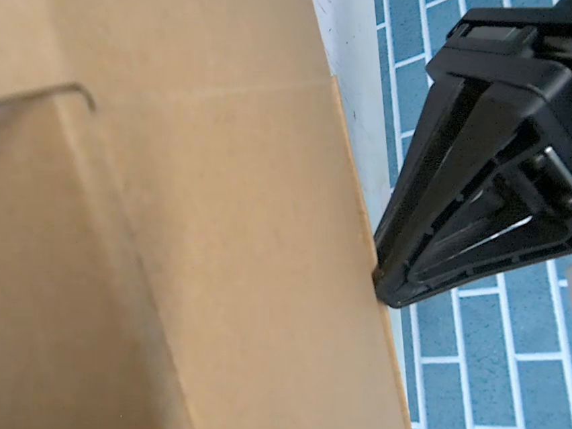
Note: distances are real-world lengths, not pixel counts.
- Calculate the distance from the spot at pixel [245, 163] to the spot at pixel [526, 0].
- It comes to 60 cm.
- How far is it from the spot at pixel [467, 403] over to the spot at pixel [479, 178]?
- My estimate is 38 cm.
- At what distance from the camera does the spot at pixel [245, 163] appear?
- Roughly 10 cm from the viewpoint.
